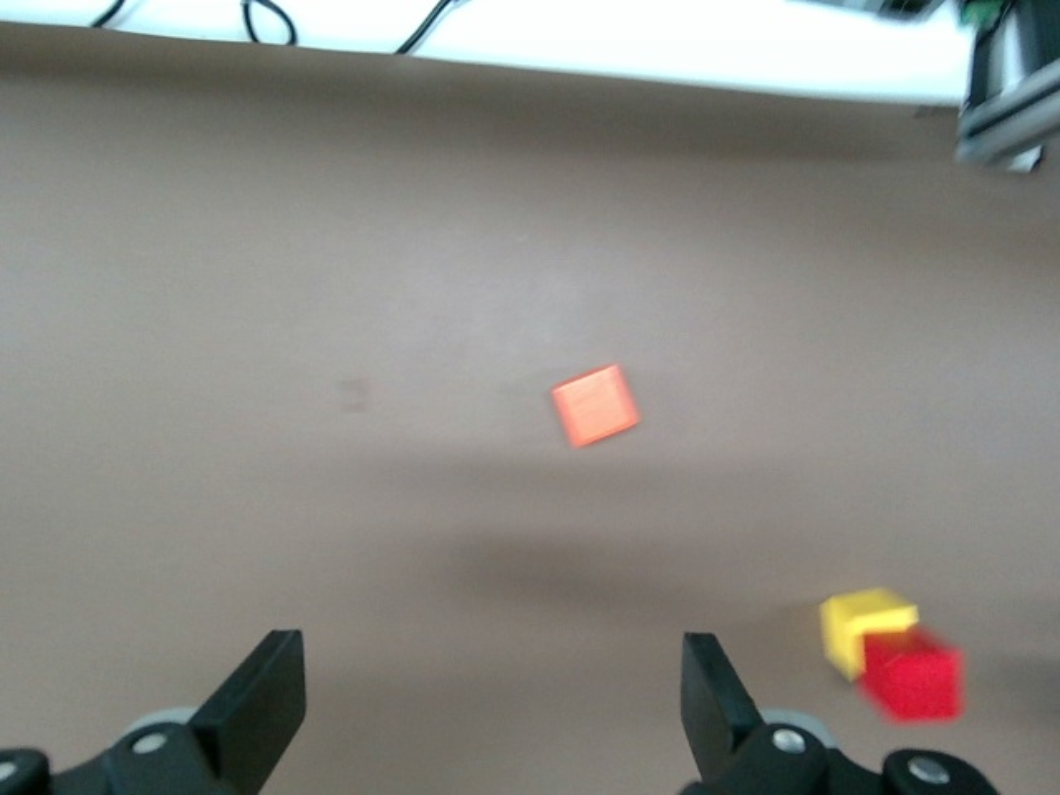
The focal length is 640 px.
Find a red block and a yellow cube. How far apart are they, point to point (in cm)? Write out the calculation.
Red block: pixel (915, 671), depth: about 46.5 cm
Yellow cube: pixel (855, 613), depth: about 52.5 cm
Offset in the image plane: about 2.7 cm
Depth offset = 52.5 - 46.5 = 6.0 cm
Distance = sqrt(offset in the image plane^2 + depth offset^2) = sqrt(2.7^2 + 6.0^2) = 6.6 cm
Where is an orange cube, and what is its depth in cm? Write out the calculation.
Pixel: (593, 401)
Opposite edges: (562, 418), (628, 392)
Apparent size = sqrt((628 - 562)^2 + (418 - 392)^2) = 71 px
True size: about 5.7 cm
Depth = focal length * true size / apparent size = 640 * 5.7 / 71 = 51.4 cm
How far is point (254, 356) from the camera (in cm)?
54.5
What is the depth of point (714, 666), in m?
0.130
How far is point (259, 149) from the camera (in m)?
0.536
